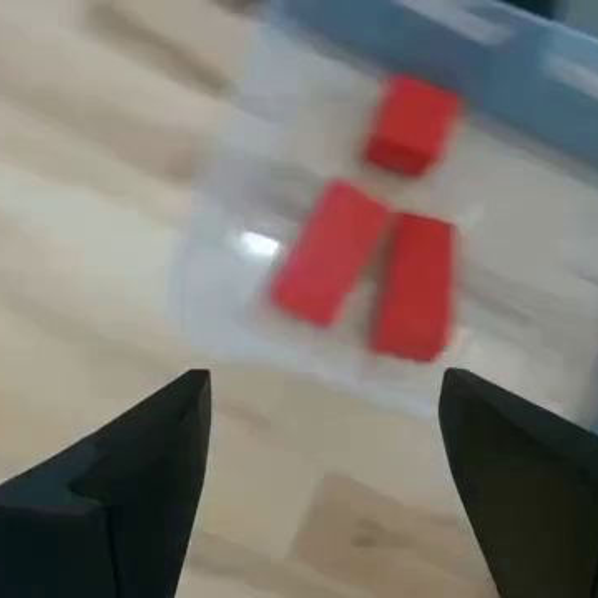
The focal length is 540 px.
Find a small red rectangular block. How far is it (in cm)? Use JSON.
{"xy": [416, 301], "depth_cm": 23.1}
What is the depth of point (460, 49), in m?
0.241
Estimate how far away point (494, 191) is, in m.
0.255
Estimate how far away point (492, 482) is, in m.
0.085
